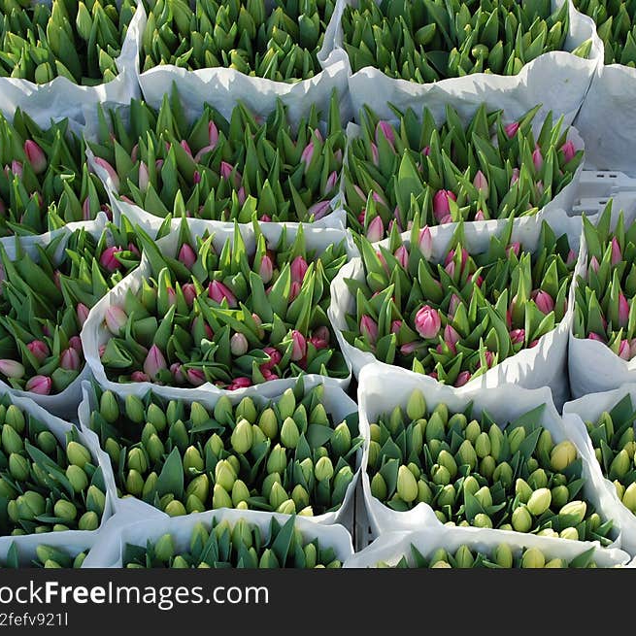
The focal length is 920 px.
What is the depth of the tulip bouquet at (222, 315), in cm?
136.6
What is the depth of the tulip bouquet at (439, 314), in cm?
138.6
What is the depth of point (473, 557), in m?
1.169
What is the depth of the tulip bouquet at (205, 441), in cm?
125.3
